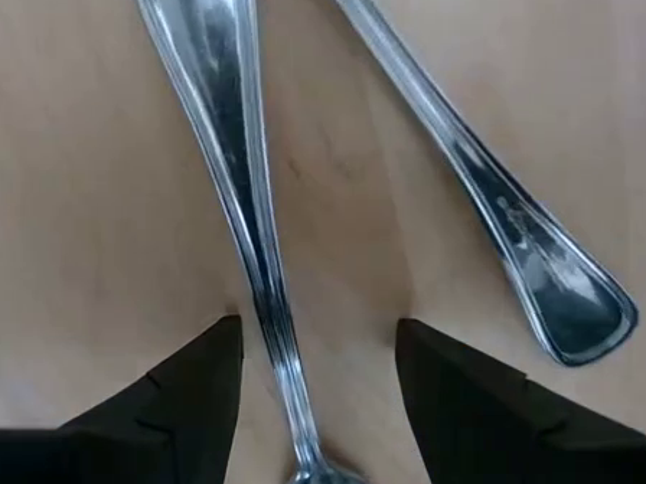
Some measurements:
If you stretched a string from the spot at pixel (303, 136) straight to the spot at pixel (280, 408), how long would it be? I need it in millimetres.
68
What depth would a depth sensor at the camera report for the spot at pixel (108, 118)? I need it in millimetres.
89
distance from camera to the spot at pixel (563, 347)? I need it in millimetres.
116
